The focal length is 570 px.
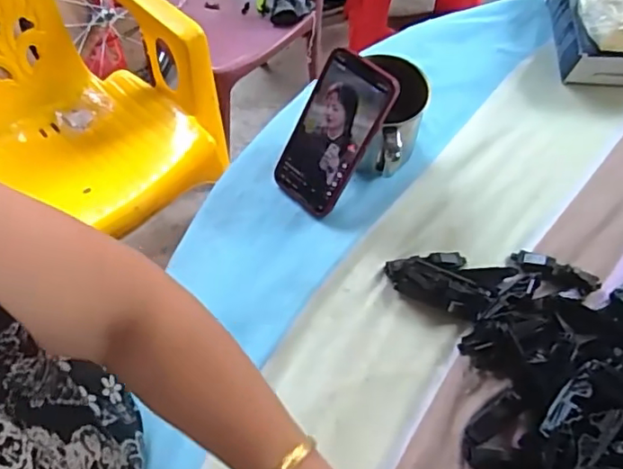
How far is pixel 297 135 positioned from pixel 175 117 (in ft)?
2.387

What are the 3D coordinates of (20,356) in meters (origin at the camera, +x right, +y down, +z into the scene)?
(-0.145, 0.061, 0.279)

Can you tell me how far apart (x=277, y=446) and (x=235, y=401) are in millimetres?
44

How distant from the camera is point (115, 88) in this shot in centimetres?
130.5

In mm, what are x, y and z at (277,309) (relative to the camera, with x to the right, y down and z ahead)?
(-33, 70, 541)

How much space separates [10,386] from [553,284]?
48.3 centimetres

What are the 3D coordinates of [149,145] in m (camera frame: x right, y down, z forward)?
(-0.355, -0.195, 1.222)

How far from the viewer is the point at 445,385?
0.523m

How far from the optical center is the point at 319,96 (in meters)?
0.563

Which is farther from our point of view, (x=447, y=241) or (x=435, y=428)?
(x=447, y=241)

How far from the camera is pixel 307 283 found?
1.819ft

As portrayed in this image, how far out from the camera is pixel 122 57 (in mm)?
1824

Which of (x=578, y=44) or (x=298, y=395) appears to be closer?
(x=298, y=395)

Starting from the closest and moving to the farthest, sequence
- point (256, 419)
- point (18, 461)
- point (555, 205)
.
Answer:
point (18, 461) < point (256, 419) < point (555, 205)

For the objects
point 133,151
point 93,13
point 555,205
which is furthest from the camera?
point 93,13

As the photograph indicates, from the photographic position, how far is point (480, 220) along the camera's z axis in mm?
612

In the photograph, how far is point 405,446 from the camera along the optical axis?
49.4cm

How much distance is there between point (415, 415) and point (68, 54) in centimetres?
115.8

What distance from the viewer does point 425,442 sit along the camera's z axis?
49.8 centimetres

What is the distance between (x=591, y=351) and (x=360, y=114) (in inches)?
11.48

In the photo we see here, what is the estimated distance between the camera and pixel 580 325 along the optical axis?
1.746 feet

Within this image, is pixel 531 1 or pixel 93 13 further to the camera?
pixel 93 13

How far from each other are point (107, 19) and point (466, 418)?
1.641 meters
